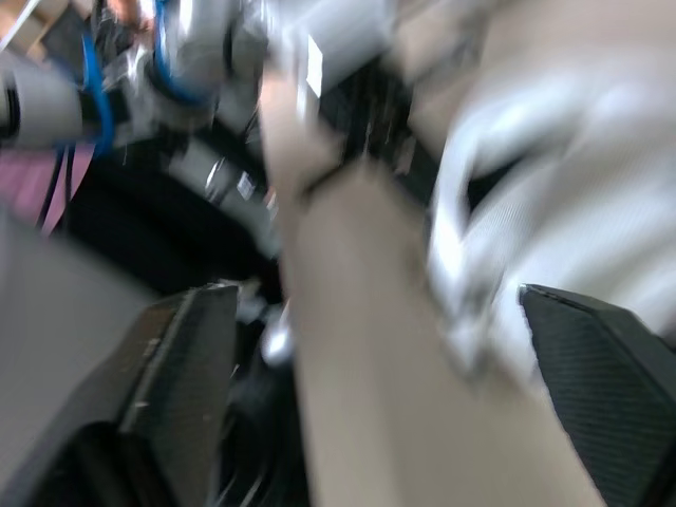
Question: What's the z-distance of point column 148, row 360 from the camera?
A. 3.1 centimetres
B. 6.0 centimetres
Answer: B

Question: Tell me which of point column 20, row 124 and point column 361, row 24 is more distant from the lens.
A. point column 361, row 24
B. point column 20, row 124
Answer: B

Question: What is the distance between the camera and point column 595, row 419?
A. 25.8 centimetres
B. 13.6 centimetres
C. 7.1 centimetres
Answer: C

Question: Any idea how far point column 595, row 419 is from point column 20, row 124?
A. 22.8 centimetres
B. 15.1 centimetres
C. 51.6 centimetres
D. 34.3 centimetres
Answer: D

